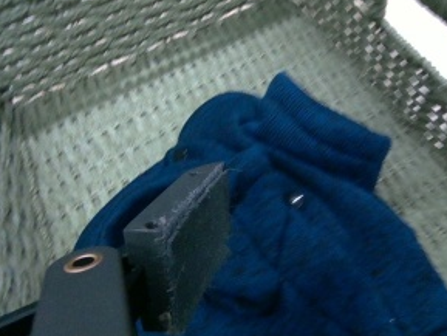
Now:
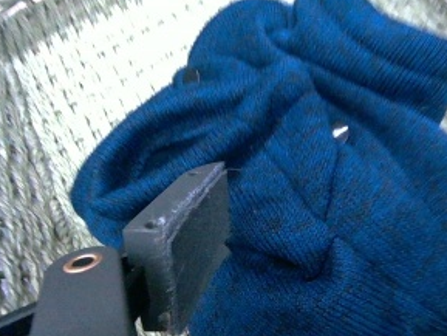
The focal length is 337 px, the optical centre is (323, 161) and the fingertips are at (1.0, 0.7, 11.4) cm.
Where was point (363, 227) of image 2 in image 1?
[303, 272]
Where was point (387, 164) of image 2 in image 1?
[330, 225]
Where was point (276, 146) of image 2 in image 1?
[242, 212]
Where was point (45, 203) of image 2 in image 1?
[46, 262]
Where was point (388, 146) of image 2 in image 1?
[333, 211]
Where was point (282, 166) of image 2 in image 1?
[246, 228]
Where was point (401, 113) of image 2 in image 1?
[340, 185]
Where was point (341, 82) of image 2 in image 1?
[295, 162]
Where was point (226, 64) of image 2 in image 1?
[208, 147]
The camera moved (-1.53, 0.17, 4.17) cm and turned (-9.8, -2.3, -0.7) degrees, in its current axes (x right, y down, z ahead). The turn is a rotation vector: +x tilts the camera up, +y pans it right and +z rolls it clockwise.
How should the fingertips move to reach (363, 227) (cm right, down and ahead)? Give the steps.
In image 1: (303, 272)
Lens distortion: small
With the camera's turn undone = (303, 272) rotated by (9.8, 2.3, 0.7) degrees = (316, 211)
Parallax in x = 316 - 363 = -47 px
Pixels from centre = 316 - 323 = -7 px
Depth = (focal length * move right - pixels from centre * move ahead) / parallax = (337 * (-1.53) - (-7) * 4.17) / (-47) = (-515.61 - (-29.19)) / (-47) = -486.42 / (-47) = 10.3 cm
Right of the camera = (x - centre x) * depth / focal length = (363 - 323) * 10.3 / 337 = 1.2 cm
Down from the camera = (y - centre y) * depth / focal length = (227 - 161) * 10.3 / 337 = 2.0 cm
From the fingertips = (right, down, depth) - fingertips = (1.2, 2.0, 10.3) - (1.0, 0.7, 11.4) = (0.2, 1.3, -1.1) cm
Would the fingertips close on that exact spot? yes
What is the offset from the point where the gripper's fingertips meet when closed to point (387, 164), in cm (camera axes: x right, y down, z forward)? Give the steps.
In image 1: (330, 225)
Lens distortion: small
With the camera's turn undone = (330, 225) rotated by (9.8, 2.3, 0.7) degrees = (343, 167)
Parallax in x = 343 - 387 = -44 px
Pixels from centre = 343 - 323 = 20 px
Depth = (focal length * move right - pixels from centre * move ahead) / parallax = (337 * (-1.53) - 20 * 4.17) / (-44) = (-515.61 - 83.4) / (-44) = -599.01 / (-44) = 13.6 cm
Right of the camera = (x - centre x) * depth / focal length = (387 - 323) * 13.6 / 337 = 2.6 cm
Down from the camera = (y - centre y) * depth / focal length = (164 - 161) * 13.6 / 337 = 0.1 cm
From the fingertips = (right, down, depth) - fingertips = (2.6, 0.1, 13.6) - (1.0, 0.7, 11.4) = (1.6, -0.6, 2.2) cm
Would the fingertips close on that exact spot? no
